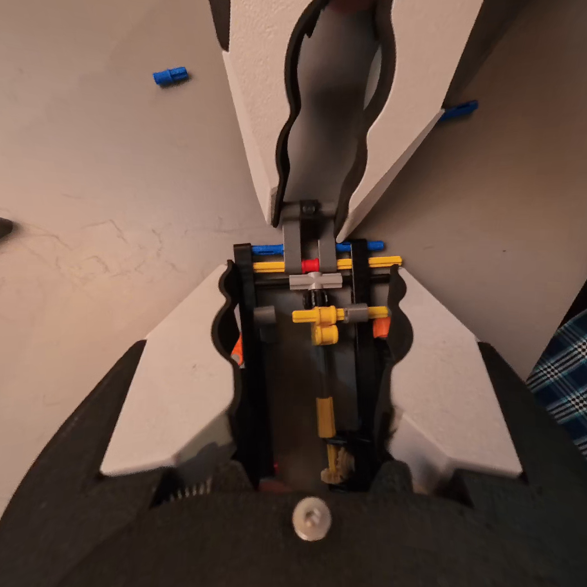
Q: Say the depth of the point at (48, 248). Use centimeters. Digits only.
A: 16.0
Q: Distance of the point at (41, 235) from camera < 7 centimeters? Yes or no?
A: No.
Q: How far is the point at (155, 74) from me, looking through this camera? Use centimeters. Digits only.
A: 15.6
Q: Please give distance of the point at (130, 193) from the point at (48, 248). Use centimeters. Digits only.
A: 4.7
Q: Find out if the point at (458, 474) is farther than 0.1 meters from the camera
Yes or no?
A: No.
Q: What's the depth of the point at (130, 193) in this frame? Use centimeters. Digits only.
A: 16.0
